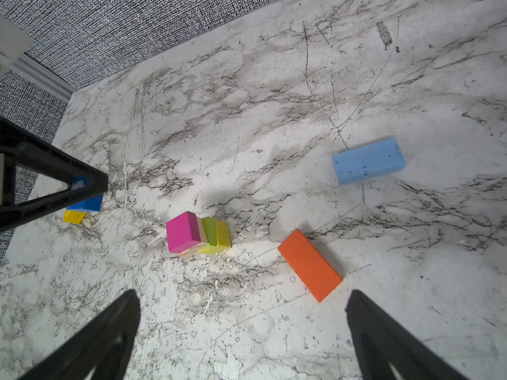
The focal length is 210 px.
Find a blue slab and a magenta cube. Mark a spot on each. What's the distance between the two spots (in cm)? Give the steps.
Blue slab: at (375, 160), depth ≈ 21.2 cm
Magenta cube: at (185, 233), depth ≈ 20.8 cm
Offset across the image ≈ 19.8 cm
Depth offset = 21.2 − 20.8 = 0.4 cm
Total distance = √(offset across the image² + depth offset²) = √(19.8² + 0.4²) = 19.8 cm
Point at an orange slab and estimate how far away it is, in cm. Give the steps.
Pixel: (321, 279)
Edge pixels: (297, 274), (320, 255)
Apparent span = √((320 − 297)² + (274 − 255)²) = 30 px
Real span ≈ 2.9 cm
Depth = focal length × real span ÷ apparent span = 210 × 2.9 ÷ 30 = 20.3 cm
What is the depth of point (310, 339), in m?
0.20
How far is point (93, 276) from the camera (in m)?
0.36
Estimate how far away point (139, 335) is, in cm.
28.0
